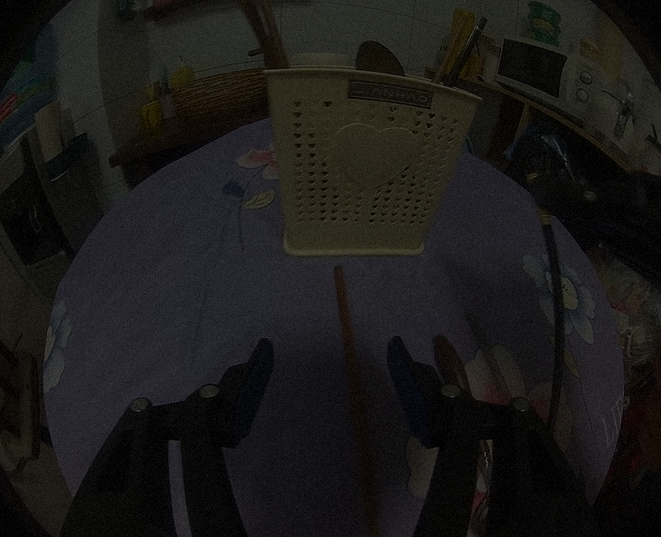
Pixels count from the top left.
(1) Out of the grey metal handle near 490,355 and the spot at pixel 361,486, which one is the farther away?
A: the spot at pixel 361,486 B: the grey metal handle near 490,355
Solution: B
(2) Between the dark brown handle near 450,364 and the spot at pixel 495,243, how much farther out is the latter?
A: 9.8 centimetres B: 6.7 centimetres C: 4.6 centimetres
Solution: A
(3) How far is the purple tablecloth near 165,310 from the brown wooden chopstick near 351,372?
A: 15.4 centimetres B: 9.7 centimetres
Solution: A
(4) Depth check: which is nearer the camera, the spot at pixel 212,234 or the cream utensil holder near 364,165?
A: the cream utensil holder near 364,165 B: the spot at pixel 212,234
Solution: A
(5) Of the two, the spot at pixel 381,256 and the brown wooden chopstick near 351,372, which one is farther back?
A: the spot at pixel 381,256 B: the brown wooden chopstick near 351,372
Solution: A
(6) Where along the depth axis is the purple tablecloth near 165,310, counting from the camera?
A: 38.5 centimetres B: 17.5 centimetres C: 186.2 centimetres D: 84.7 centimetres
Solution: B
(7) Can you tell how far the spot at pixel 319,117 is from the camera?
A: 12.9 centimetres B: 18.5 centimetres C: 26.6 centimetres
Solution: A
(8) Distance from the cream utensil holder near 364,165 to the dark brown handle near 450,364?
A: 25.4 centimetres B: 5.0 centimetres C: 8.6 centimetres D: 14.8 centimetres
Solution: D
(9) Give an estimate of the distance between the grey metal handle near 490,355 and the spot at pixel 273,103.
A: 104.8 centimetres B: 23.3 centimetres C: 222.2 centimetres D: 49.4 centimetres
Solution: B
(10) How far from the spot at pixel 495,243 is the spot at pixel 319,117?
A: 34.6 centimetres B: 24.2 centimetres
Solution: B
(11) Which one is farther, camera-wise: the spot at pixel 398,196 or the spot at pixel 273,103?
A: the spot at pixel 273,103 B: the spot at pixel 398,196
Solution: B
